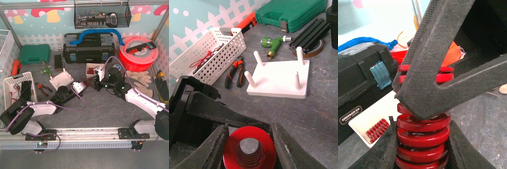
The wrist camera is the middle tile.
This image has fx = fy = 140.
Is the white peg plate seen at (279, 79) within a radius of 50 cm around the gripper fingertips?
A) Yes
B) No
A

